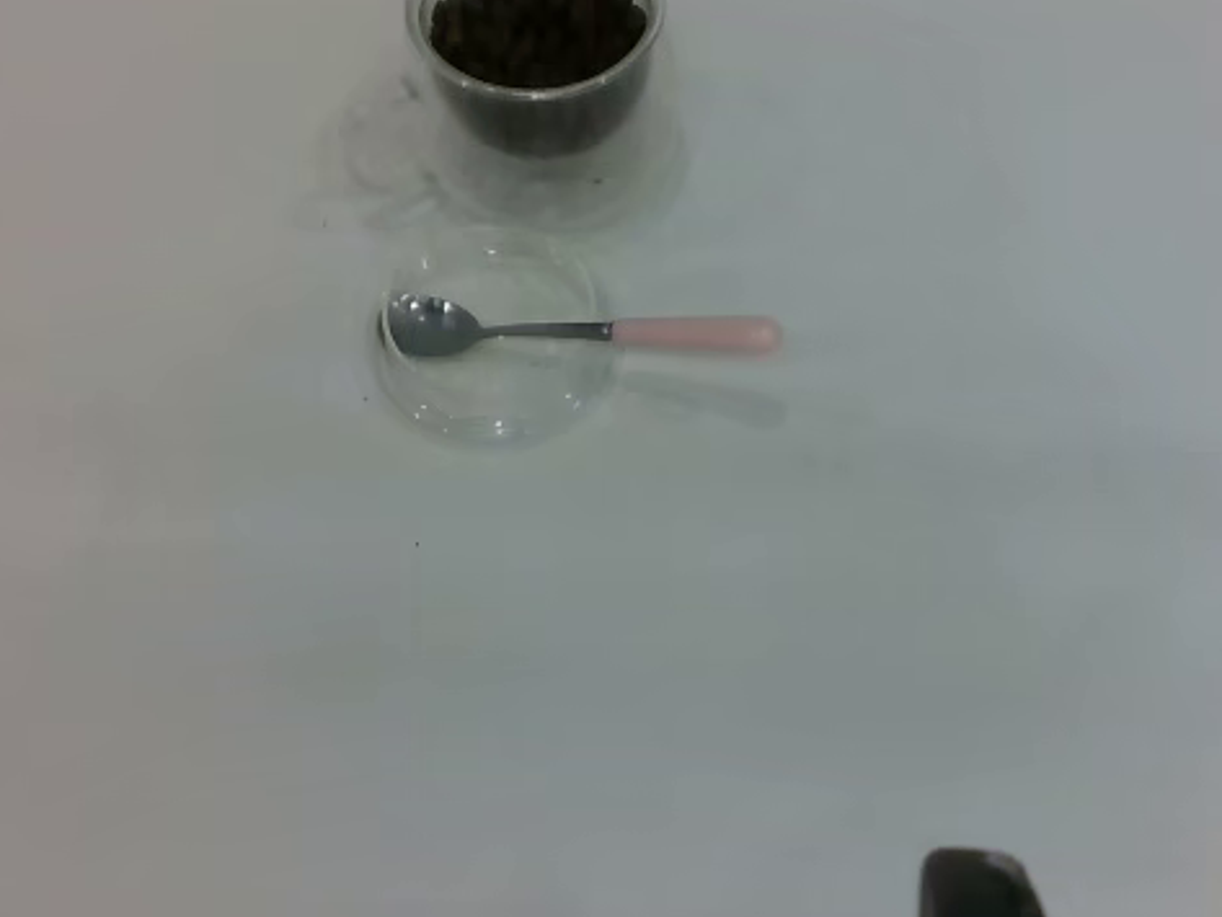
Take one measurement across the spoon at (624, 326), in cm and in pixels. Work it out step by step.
Actual size ≈ 13.8 cm
Opposite edges: (388, 326), (778, 326)
Apparent size = 778 − 388 = 390 px
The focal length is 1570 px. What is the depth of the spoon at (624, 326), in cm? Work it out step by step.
Distance from the camera = focal length × actual size / apparent size = 1570 × 13.8 / 390 = 55.6 cm
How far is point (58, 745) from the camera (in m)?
0.485
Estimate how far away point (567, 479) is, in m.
0.533
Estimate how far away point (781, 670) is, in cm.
50.0
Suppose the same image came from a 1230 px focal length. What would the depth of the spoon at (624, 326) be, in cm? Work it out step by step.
Distance from the camera = focal length × actual size / apparent size = 1230 × 13.8 / 390 = 43.5 cm
